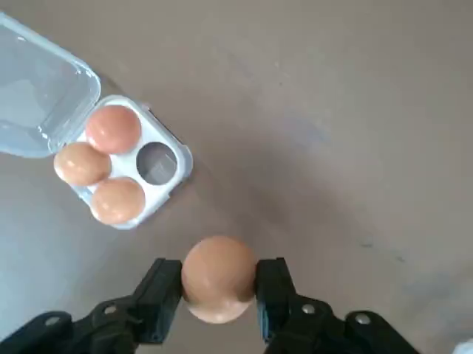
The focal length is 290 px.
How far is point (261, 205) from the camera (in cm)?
28.6
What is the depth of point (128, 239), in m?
0.31
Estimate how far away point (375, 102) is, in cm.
25.5
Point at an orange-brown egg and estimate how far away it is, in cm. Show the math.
Pixel: (81, 165)
Edge pixels: (82, 142), (82, 185)
Size in pixels = 185 − 142 = 43 px
Actual size ≈ 3.9 cm
Depth = focal length × actual size ÷ size in pixels = 290 × 3.9 ÷ 43 = 26.3 cm
